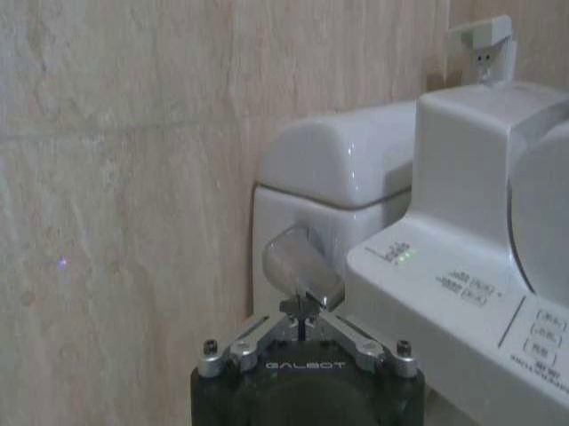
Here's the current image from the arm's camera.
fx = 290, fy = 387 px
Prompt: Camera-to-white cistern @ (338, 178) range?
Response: 267 mm

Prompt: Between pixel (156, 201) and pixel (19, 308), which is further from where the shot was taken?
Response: pixel (156, 201)

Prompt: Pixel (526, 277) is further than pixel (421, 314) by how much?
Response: 28 mm

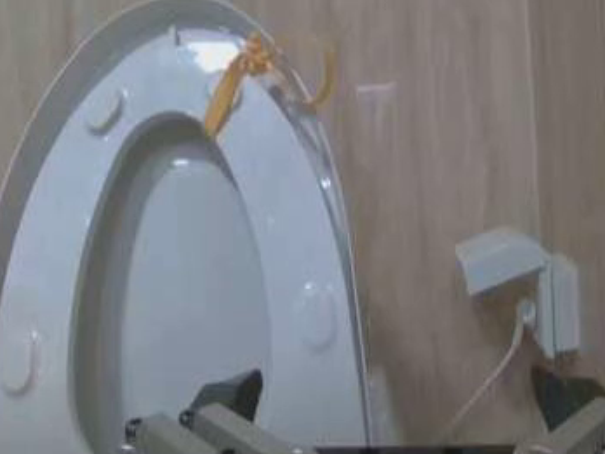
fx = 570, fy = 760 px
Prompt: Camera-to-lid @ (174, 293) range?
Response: 629 mm

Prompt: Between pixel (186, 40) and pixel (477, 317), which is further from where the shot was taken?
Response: pixel (477, 317)

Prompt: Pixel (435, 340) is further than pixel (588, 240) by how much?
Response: 223 mm

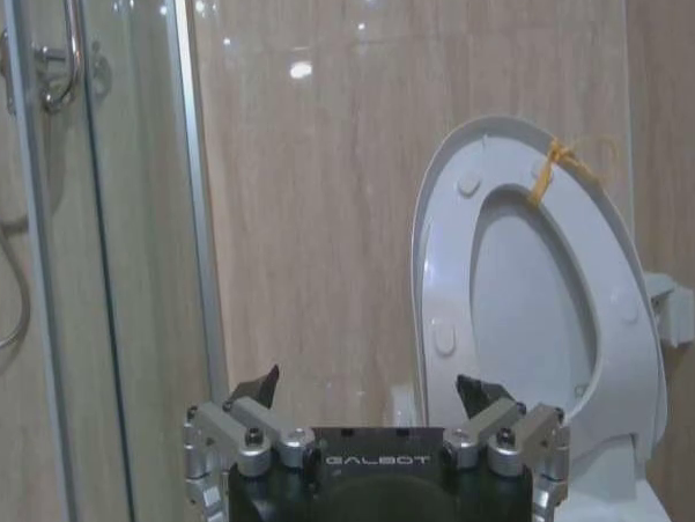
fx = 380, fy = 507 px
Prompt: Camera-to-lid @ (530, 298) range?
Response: 638 mm

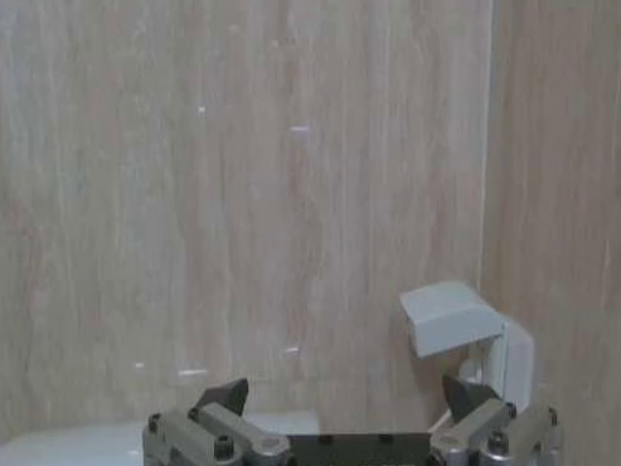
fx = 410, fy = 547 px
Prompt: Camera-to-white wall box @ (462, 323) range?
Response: 487 mm

